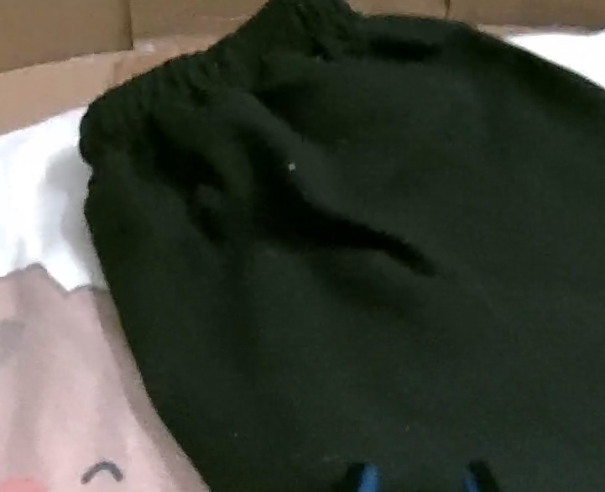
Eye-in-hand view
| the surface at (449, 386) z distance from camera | 21.0 cm |
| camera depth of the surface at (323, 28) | 28.7 cm |
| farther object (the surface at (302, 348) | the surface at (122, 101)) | the surface at (122, 101) |
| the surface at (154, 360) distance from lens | 22.7 cm |
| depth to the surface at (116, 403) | 22.7 cm |
